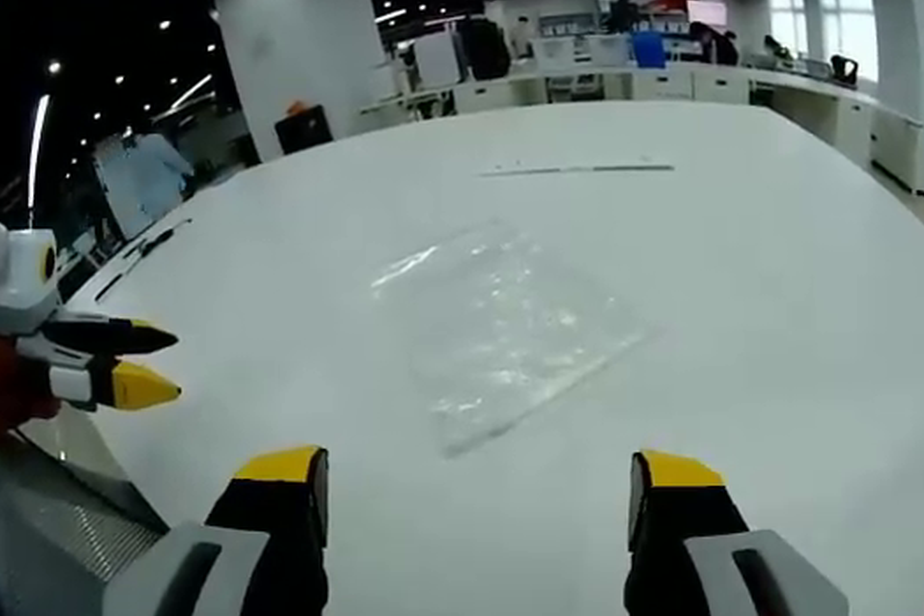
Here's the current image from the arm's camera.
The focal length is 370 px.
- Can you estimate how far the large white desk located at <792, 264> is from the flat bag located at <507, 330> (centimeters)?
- 24.2 cm
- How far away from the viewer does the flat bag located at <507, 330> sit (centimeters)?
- 25.3 cm
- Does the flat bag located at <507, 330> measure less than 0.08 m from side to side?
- no
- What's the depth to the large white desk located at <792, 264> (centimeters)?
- 21.8 cm
